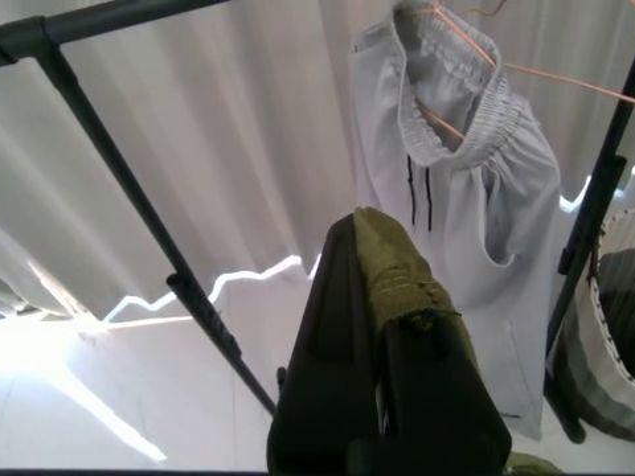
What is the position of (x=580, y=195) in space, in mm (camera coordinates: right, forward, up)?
(993, 1593, 162)

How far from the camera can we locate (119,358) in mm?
1492

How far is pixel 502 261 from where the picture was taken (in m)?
0.525

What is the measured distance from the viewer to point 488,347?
0.662 meters

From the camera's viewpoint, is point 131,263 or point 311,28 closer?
point 311,28

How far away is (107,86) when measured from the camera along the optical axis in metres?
1.060

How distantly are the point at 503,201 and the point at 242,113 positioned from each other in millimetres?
853

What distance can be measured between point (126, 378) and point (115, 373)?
1.95 inches

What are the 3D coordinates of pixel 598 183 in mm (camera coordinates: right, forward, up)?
(456, 682, 89)

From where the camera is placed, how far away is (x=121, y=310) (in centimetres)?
161.3

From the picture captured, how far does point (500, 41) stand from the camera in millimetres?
1140

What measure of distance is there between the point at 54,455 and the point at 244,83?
48.61 inches

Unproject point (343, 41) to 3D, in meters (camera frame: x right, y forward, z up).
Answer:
(0.066, 1.079, 0.495)

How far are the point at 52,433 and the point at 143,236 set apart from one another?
0.682 metres

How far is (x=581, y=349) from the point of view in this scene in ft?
2.988

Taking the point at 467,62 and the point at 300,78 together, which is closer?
the point at 467,62

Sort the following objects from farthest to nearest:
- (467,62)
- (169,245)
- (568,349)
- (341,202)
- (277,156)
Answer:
(341,202)
(277,156)
(568,349)
(169,245)
(467,62)

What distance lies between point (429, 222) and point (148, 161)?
0.887m

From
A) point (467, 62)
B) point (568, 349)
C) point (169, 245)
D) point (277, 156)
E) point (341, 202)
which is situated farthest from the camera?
point (341, 202)

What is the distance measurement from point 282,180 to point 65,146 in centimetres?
59.6

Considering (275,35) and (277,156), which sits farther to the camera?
(277,156)

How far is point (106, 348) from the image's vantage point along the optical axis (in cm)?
153.0

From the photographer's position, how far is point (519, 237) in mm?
489
